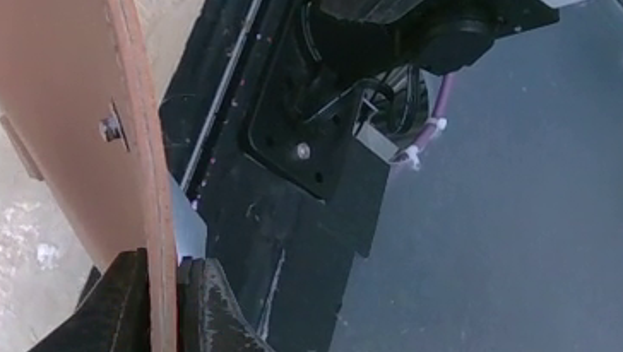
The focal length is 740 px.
camera depth of the spot at x=327, y=340: 42 centimetres.
the spot at x=437, y=275 ↔ the spot at x=327, y=340 distance: 11 centimetres.
real distance the spot at x=589, y=130 to the spot at x=329, y=275: 35 centimetres.
depth to the spot at x=254, y=35: 42 centimetres.
